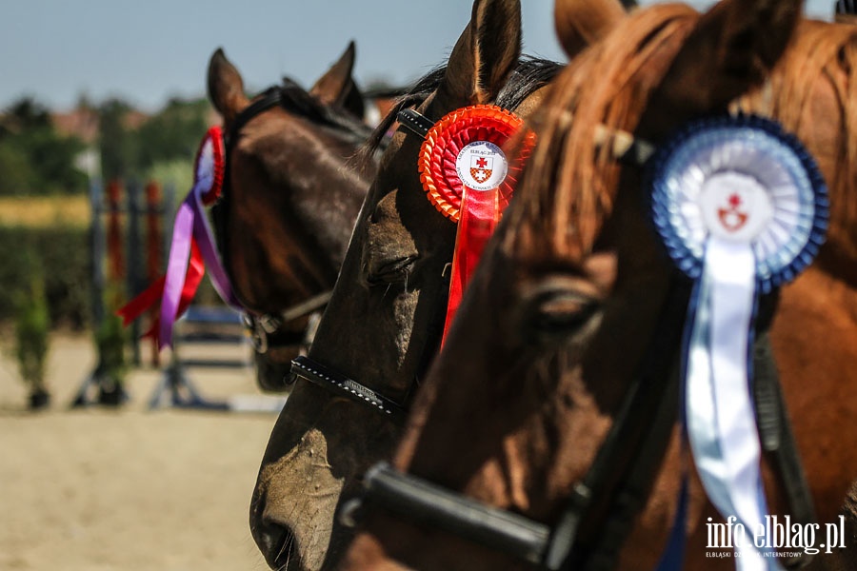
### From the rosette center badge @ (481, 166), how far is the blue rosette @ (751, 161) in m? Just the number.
0.42

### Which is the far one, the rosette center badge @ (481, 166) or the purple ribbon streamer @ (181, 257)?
purple ribbon streamer

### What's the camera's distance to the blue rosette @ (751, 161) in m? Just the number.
1.01

